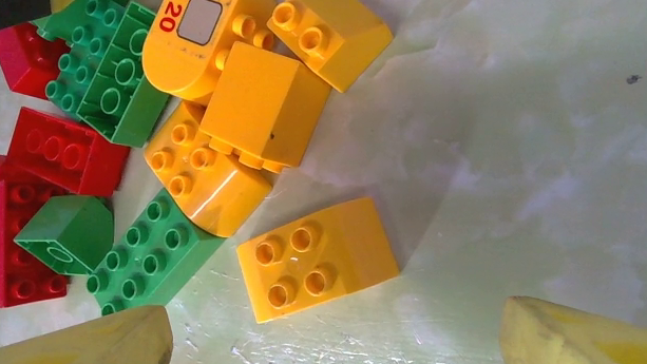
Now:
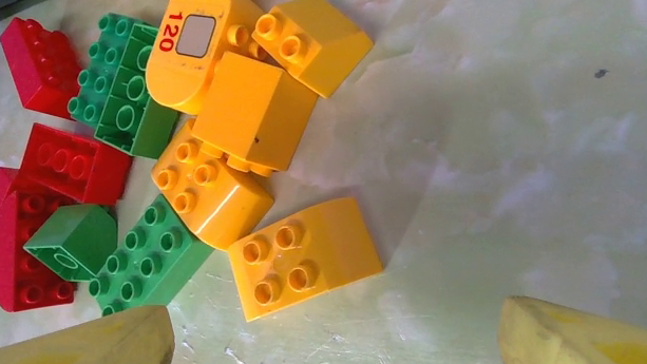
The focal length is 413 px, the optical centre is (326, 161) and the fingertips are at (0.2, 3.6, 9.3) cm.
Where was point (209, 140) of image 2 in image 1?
[219, 136]
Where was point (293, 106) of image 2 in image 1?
[307, 99]
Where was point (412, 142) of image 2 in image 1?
[432, 142]
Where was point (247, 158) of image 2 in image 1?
[261, 155]
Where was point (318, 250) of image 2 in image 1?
[335, 253]
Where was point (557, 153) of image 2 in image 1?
[584, 159]
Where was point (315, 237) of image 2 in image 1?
[332, 240]
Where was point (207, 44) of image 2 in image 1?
[211, 32]
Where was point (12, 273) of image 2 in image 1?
[1, 267]
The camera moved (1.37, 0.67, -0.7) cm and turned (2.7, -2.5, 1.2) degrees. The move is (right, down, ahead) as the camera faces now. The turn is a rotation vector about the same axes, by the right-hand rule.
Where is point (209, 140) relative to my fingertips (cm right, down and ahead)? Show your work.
In image 1: (219, 136)
Lens distortion: small
Without the rotation = (219, 136) rotated by (-2.7, 2.5, -1.2) degrees = (238, 158)
Disparity in x = 238 - 209 = 29 px
Pixels from centre = 238 - 326 = -88 px
Depth = (focal length × move right - pixels from centre × move ahead) / disparity = (413 × 1.37 - (-88) × (-0.7)) / 29 = (565.81 - 61.6) / 29 = 504.21 / 29 = 17.4 cm
Right of the camera = (x - centre x) × depth / focal length = (209 - 326) × 17.4 / 413 = -4.9 cm
Down from the camera = (y - centre y) × depth / focal length = (140 - 161) × 17.4 / 413 = -0.9 cm
Offset = (right, down, depth) - fingertips = (-4.9, -0.9, 17.4) - (0.2, 3.6, 9.3) = (-5.1, -4.5, 8.1) cm
If I closed now, would that point be between the fingertips? no
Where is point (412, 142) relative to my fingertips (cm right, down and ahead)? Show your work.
In image 1: (432, 142)
Lens distortion: small
Without the rotation = (432, 142) rotated by (-2.7, 2.5, -1.2) degrees = (451, 159)
Disparity in x = 451 - 412 = 39 px
Pixels from centre = 451 - 326 = 125 px
Depth = (focal length × move right - pixels from centre × move ahead) / disparity = (413 × 1.37 - 125 × (-0.7)) / 39 = (565.81 - (-87.5)) / 39 = 653.31 / 39 = 16.8 cm
Right of the camera = (x - centre x) × depth / focal length = (412 - 326) × 16.8 / 413 = 3.5 cm
Down from the camera = (y - centre y) × depth / focal length = (142 - 161) × 16.8 / 413 = -0.8 cm
Offset = (right, down, depth) - fingertips = (3.5, -0.8, 16.8) - (0.2, 3.6, 9.3) = (3.3, -4.4, 7.5) cm
If I closed now, would that point be between the fingertips? no
